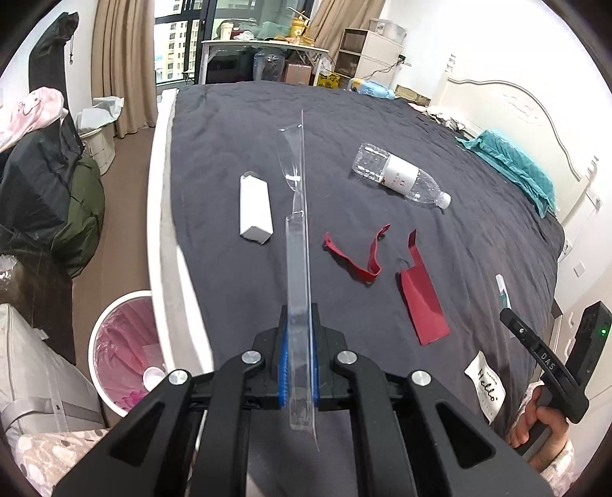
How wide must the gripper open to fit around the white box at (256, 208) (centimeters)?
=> 4.1 centimeters.
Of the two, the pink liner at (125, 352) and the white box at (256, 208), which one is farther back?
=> The pink liner.
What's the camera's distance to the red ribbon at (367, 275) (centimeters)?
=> 25.9 centimeters.
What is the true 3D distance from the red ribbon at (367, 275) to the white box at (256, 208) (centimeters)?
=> 15.7 centimeters.
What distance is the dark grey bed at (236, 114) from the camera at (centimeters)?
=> 53.6 centimeters.
